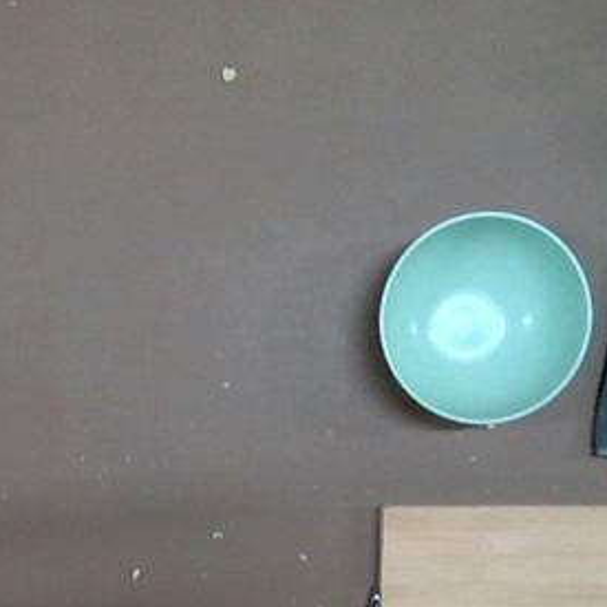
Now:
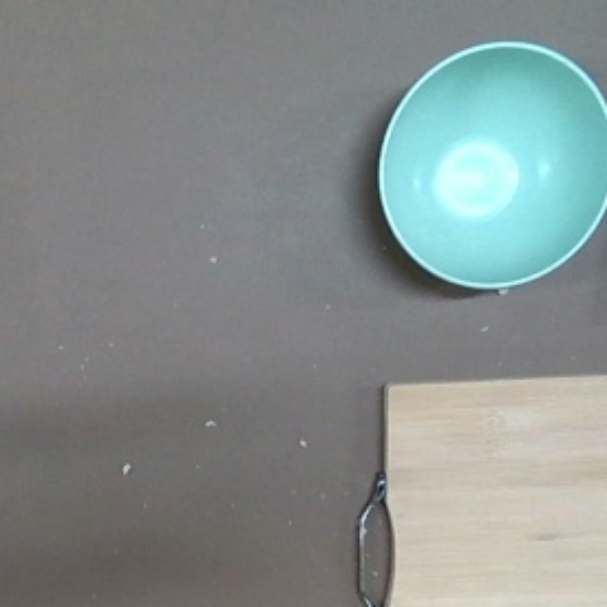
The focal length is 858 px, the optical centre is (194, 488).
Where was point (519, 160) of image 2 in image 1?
[505, 312]
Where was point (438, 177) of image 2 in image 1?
[432, 323]
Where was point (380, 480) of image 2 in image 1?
[375, 594]
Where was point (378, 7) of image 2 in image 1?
[382, 174]
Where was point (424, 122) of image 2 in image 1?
[421, 275]
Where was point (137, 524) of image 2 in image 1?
out of view
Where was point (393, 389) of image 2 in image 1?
[389, 510]
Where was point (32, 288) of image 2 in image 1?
[58, 402]
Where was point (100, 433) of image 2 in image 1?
[113, 539]
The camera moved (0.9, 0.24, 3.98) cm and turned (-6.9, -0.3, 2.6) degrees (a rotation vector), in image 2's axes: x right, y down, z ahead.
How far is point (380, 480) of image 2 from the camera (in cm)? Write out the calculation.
Same point in image 1: (375, 594)
Lens distortion: small
Corrected for the turn = (375, 594) rotated by (6.9, 0.3, -2.6) degrees = (381, 482)
Parallax in y = 482 - 480 = 2 px, too small to triangulate
Depth ~ 57.5 cm
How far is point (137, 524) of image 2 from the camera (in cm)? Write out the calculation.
Same point in image 1: out of view, so can't triangulate
Depth ~ 60.2 cm
